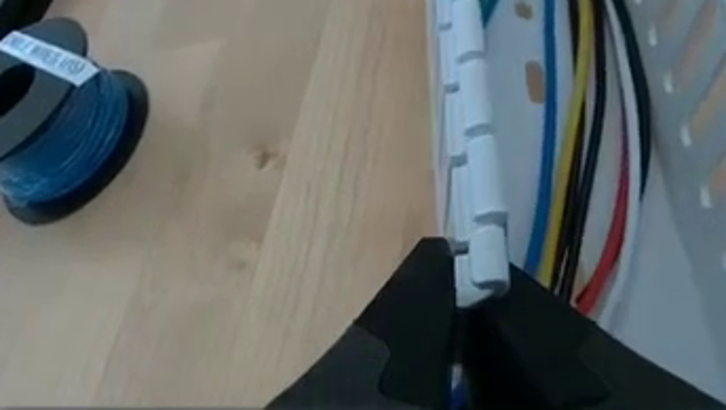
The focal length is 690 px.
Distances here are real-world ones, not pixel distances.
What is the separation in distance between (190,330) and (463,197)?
0.127m

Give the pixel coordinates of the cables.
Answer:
(551, 81)

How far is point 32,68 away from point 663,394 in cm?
24.2

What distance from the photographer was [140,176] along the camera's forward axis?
0.788 ft

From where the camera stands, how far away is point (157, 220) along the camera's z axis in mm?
225

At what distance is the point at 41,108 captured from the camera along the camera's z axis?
0.226 metres

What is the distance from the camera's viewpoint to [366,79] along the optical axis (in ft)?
0.702

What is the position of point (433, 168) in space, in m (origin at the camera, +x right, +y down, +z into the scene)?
(0.019, -0.010, 0.185)

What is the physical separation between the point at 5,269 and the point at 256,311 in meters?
0.114

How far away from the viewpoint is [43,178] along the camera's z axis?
0.239 meters

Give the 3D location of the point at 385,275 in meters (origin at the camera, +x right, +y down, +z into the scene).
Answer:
(0.006, 0.018, 0.176)

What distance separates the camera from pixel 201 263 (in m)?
0.207

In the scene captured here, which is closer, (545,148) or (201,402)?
(545,148)

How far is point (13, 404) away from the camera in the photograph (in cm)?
21.3

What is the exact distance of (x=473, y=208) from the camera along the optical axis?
89 mm

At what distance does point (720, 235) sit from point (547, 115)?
47 millimetres

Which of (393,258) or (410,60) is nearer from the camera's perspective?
(393,258)

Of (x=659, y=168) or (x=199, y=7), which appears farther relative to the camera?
(x=199, y=7)
